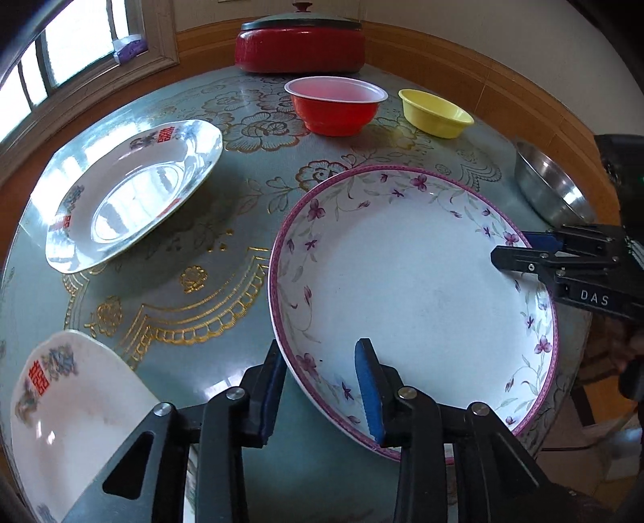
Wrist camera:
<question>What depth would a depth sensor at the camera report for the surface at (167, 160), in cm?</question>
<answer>19.7</answer>
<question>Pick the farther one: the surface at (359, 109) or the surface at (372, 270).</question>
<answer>surface at (359, 109)</answer>
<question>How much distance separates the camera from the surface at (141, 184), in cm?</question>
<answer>18.6</answer>
